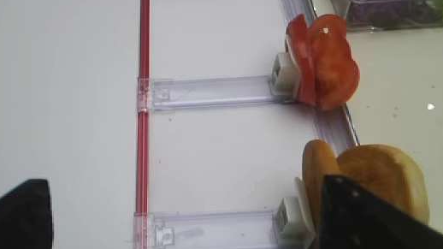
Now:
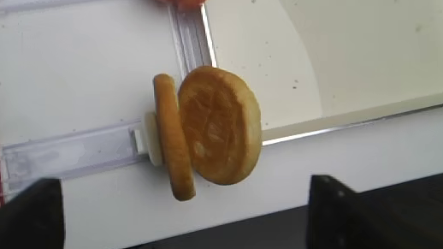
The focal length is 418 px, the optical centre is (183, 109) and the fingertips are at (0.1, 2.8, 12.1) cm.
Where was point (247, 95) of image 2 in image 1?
[406, 158]
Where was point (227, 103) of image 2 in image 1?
[383, 169]
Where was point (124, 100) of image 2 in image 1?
[268, 189]
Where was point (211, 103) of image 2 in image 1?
[365, 175]
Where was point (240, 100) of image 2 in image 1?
[399, 161]
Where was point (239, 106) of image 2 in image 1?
[398, 168]
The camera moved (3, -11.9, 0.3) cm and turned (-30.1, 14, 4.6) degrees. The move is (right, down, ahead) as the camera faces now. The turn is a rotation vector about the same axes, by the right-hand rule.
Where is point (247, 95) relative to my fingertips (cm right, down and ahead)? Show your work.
Match in image 1: (406, 158)
Lens distortion: small
Corrected for the turn = (406, 158) rotated by (30.1, -14, -4.6) degrees = (294, -81)
Parallax in y = -81 - 95 = -176 px
Pixels from centre = -81 - 109 = -190 px
Depth = (focal length * move down - pixels from centre * move ahead) / parallax = (418 * (-11.9) - (-190) * 0.3) / (-176) = (-4974.2 - (-57)) / (-176) = -4917.2 / (-176) = 27.9 cm
Right of the camera = (x - centre x) * depth / focal length = (247 - 183) * 27.9 / 418 = 4.3 cm
Down from the camera = (y - centre y) * depth / focal length = (95 - 109) * 27.9 / 418 = -0.9 cm
From the fingertips = (right, down, depth) - fingertips = (4.3, -0.9, 27.9) - (0.1, 2.8, 12.1) = (4.2, -3.7, 15.8) cm
Would closing now pinch that exact spot? no
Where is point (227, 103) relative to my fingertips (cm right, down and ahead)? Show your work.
Match in image 1: (383, 169)
Lens distortion: small
Corrected for the turn = (383, 169) rotated by (30.1, -14, -4.6) degrees = (272, -68)
Parallax in y = -68 - 103 = -171 px
Pixels from centre = -68 - 109 = -177 px
Depth = (focal length * move down - pixels from centre * move ahead) / parallax = (418 * (-11.9) - (-177) * 0.3) / (-171) = (-4974.2 - (-53.1)) / (-171) = -4921.1 / (-171) = 28.8 cm
Right of the camera = (x - centre x) * depth / focal length = (227 - 183) * 28.8 / 418 = 3.0 cm
Down from the camera = (y - centre y) * depth / focal length = (103 - 109) * 28.8 / 418 = -0.4 cm
From the fingertips = (right, down, depth) - fingertips = (3.0, -0.4, 28.8) - (0.1, 2.8, 12.1) = (2.9, -3.2, 16.7) cm
Would closing now pinch that exact spot? no
